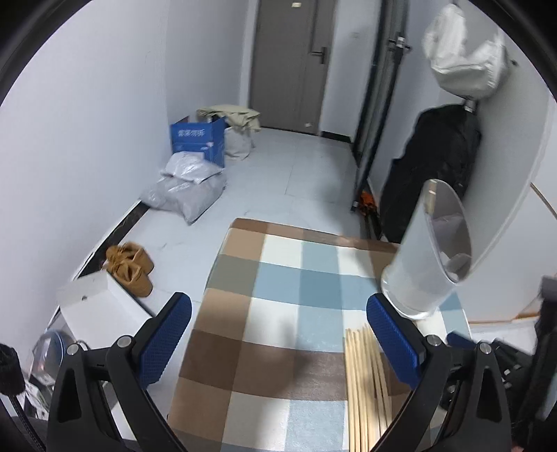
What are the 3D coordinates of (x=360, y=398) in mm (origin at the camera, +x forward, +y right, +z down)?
(169, 90, 175)

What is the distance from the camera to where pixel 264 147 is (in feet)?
5.559

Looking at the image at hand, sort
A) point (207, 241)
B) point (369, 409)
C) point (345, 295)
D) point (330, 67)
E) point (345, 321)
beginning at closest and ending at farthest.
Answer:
point (369, 409)
point (345, 321)
point (345, 295)
point (207, 241)
point (330, 67)

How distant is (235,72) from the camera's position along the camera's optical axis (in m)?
1.607

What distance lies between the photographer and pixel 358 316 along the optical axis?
0.252m

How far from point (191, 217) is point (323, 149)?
1.425 metres

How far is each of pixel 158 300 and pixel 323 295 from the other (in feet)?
2.002

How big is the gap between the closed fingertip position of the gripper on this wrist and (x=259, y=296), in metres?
0.140

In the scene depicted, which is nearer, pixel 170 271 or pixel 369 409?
pixel 369 409

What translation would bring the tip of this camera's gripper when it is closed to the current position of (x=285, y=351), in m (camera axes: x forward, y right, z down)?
(0.082, 0.009, 0.092)

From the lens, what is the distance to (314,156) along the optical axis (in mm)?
1673

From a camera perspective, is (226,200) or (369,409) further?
(226,200)

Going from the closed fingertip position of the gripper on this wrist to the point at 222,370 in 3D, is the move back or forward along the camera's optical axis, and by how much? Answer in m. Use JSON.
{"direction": "forward", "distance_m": 0.056}

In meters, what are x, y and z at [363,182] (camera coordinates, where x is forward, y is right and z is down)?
(1.015, 0.440, -0.281)

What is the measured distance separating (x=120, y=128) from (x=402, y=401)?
3.742 feet

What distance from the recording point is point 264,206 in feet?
3.559

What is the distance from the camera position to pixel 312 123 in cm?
209.8

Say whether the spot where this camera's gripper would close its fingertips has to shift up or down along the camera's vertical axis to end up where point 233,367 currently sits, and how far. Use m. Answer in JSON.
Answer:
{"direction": "down", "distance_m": 0.102}

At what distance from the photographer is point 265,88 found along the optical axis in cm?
189.6

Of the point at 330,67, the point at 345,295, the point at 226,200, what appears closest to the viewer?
the point at 345,295

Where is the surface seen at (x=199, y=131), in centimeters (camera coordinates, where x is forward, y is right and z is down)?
(100.6, -42.0, -56.6)

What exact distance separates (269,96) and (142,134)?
1648 mm

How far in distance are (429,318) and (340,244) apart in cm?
19.5

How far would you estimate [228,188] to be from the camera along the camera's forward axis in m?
1.175

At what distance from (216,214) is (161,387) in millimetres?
780

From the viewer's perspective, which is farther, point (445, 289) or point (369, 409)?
point (445, 289)

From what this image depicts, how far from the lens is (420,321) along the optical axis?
24.5cm
